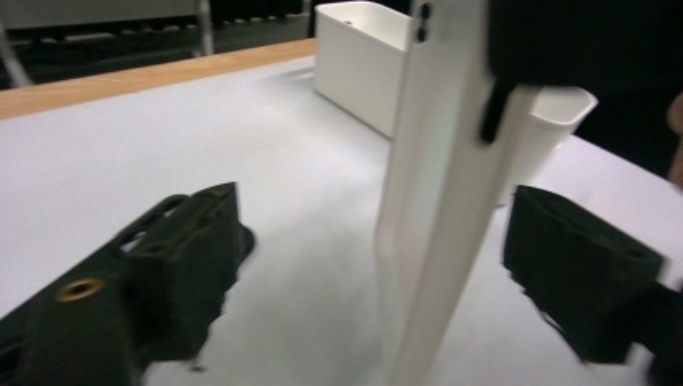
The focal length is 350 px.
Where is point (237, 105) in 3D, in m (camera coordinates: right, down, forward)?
(-0.114, -0.097, 0.384)

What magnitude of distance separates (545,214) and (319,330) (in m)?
0.162

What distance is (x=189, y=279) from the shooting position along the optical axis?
0.067m

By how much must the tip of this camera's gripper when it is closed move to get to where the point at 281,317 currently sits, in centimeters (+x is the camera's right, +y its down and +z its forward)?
(-4.7, 7.4, 10.1)

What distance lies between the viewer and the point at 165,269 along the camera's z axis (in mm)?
61

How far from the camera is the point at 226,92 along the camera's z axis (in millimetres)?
399

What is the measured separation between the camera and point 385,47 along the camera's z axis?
0.325 meters

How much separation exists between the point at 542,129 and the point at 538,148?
0.060 feet

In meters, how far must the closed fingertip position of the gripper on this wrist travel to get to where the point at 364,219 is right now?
0.174

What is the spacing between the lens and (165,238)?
6.7cm

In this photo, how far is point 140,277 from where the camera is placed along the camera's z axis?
0.062 m

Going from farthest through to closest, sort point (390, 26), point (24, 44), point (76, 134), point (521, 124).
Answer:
1. point (24, 44)
2. point (390, 26)
3. point (76, 134)
4. point (521, 124)

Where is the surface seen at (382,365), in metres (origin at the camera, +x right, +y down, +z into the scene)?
(0.024, 0.099, 0.200)

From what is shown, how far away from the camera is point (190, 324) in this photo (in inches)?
2.66

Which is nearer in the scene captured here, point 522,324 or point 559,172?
point 522,324

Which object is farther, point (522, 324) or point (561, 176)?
point (561, 176)

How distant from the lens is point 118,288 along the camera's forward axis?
60mm

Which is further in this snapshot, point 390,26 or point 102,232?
point 390,26

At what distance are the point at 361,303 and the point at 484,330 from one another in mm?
82

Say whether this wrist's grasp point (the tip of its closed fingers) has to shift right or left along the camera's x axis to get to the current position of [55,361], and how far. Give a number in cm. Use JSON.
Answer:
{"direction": "left", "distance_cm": 4.8}

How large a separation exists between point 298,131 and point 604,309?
12.79 inches

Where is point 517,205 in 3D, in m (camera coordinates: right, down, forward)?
(0.046, 0.003, 0.091)

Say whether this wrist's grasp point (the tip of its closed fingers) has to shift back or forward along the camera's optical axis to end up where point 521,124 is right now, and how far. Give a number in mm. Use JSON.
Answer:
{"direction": "back", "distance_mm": 26}

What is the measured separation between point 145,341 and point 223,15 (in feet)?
8.142

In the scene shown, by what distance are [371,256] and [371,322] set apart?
0.052 meters

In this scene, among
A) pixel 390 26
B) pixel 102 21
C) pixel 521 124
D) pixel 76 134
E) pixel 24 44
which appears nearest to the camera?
pixel 521 124

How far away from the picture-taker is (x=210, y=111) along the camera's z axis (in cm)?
36.6
